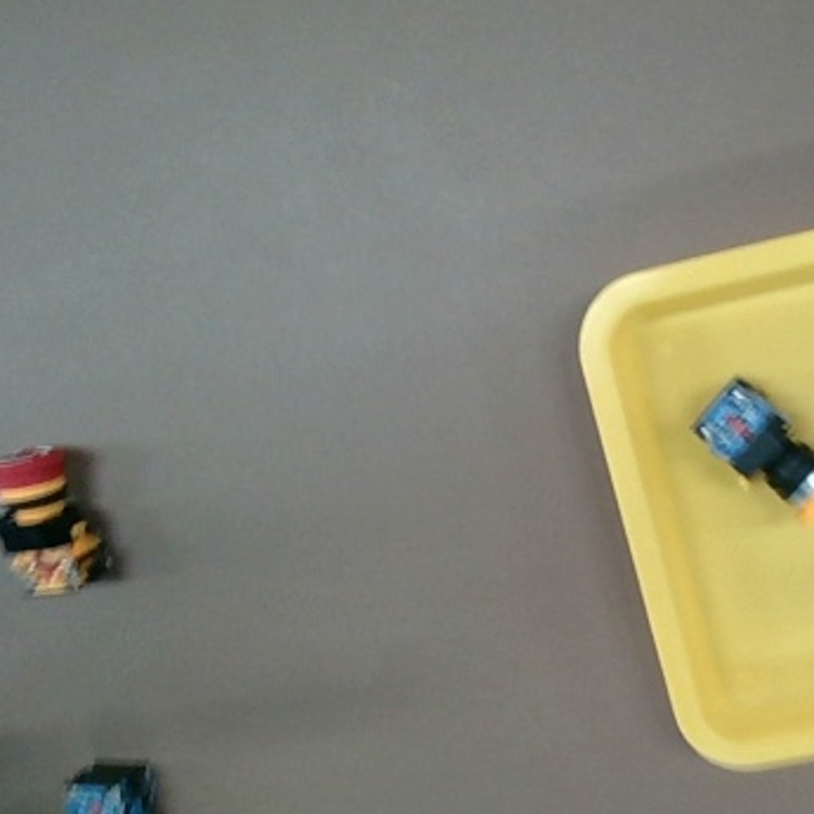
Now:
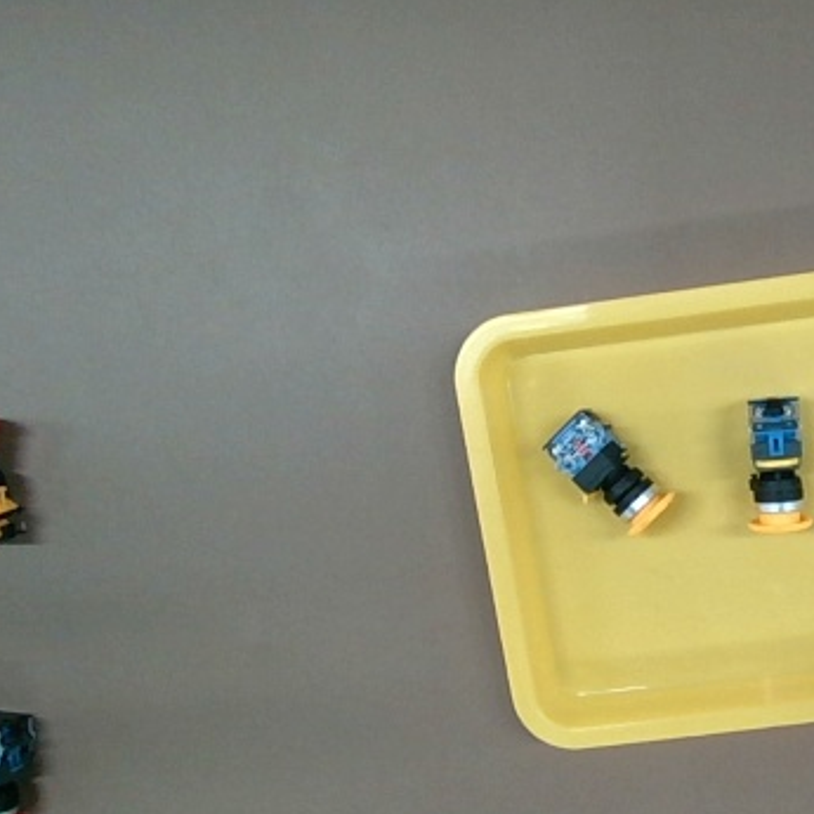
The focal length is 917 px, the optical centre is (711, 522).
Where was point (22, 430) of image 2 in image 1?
[92, 457]
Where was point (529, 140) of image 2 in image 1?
[642, 50]
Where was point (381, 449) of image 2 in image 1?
[496, 444]
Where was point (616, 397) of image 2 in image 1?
[772, 358]
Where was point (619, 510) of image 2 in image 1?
[786, 494]
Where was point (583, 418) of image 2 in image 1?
[737, 389]
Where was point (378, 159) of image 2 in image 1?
[461, 94]
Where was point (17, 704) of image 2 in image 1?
[132, 753]
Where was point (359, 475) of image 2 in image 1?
[474, 476]
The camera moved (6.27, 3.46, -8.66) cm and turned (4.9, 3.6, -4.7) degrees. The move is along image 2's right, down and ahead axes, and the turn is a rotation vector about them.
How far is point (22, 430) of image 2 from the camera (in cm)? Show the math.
In image 1: (92, 457)
Lens distortion: too large to triangulate
Depth by eye ≈ 56.5 cm
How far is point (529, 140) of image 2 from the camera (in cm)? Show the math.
In image 1: (642, 50)
Lens distortion: small
With the camera's turn undone = (642, 50) rotated by (-4.9, -3.6, 4.7) degrees = (622, 137)
Parallax in x = 622 - 529 = 93 px
Pixels from centre = 622 - 711 = -89 px
Depth = (focal length × move right - pixels from centre × move ahead) / parallax = (917 × 6.27 - (-89) × (-8.66)) / 93 = (5749.59 - 770.74) / 93 = 4978.85 / 93 = 53.5 cm
